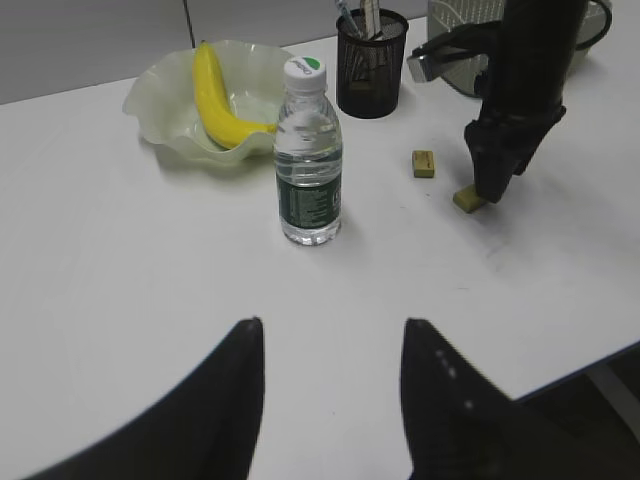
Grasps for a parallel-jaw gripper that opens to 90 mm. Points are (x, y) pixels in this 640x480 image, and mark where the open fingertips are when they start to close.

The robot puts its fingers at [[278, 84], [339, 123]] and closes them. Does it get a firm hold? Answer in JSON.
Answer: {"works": true}

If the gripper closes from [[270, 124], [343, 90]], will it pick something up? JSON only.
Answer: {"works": true}

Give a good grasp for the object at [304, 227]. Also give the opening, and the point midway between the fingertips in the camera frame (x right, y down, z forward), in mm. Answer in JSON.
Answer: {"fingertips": [[268, 109], [343, 107]], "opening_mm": 56, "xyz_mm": [-11, -84, 366]}

